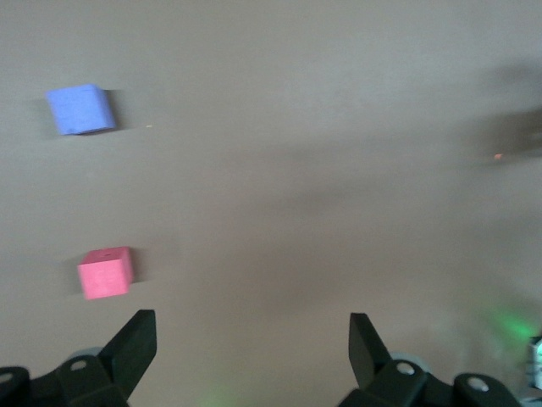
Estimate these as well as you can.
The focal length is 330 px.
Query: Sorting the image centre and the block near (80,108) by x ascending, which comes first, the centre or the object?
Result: The object
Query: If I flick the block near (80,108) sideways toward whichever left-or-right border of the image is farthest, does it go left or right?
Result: Right
